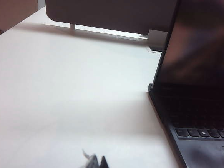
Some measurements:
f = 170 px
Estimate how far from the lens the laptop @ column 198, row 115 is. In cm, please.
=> 33.6cm
